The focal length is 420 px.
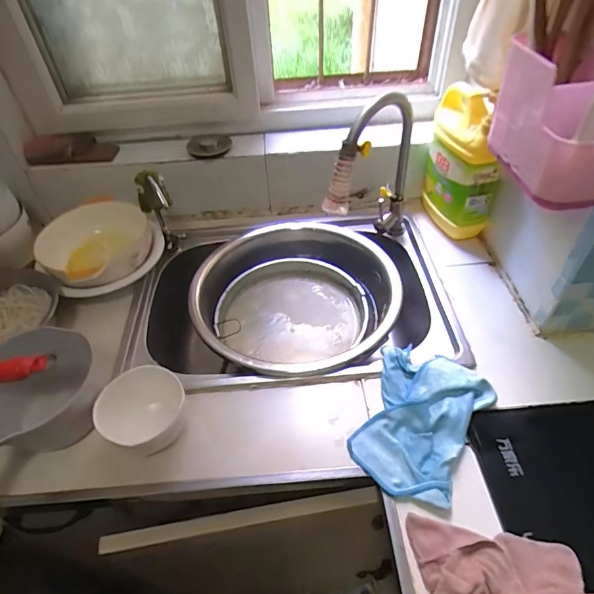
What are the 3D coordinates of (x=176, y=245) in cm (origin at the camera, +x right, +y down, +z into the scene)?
(-21.7, -9.3, 75.4)

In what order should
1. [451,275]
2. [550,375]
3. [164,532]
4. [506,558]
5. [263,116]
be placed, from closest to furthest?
[506,558]
[164,532]
[550,375]
[451,275]
[263,116]

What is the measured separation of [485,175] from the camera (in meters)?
0.641

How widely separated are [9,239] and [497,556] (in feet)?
2.684

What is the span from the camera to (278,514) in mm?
537

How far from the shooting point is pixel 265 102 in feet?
2.678

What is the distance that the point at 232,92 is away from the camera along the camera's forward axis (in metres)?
0.780

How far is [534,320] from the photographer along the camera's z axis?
0.614 metres

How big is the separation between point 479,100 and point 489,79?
31 mm

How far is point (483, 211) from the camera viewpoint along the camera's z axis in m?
0.693

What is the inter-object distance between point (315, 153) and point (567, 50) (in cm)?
40.0

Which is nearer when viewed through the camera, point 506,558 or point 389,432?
point 506,558

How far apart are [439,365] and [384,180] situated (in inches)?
15.59

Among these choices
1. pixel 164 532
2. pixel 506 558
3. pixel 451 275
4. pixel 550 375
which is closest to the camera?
pixel 506 558

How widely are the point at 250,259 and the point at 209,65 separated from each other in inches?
13.72

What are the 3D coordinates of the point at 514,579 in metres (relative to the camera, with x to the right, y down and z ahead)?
(0.212, 0.274, 0.411)

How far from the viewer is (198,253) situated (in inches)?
31.09

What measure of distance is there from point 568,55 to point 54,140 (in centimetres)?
78.6

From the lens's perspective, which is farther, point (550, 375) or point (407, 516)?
point (550, 375)

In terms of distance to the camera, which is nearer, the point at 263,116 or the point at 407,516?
the point at 407,516

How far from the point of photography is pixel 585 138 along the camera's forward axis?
414 millimetres

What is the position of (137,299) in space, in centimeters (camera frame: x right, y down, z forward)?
(-26.5, 0.4, 69.9)

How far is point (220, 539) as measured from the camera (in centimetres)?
54.8
